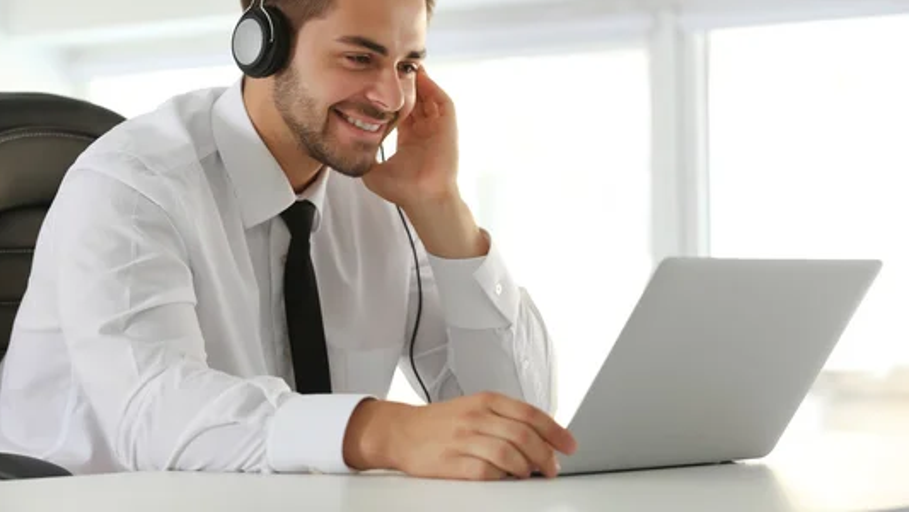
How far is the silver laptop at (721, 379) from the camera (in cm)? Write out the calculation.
Opposite edges: (561, 473), (880, 264)
True span ≈ 34.0 cm
Span in the image = sqrt((880 - 561)^2 + (473 - 264)^2) = 381 px
Focal length ≈ 2490 px
Depth = focal length * true span / span in the image = 2490 * 34.0 / 381 = 222.2 cm
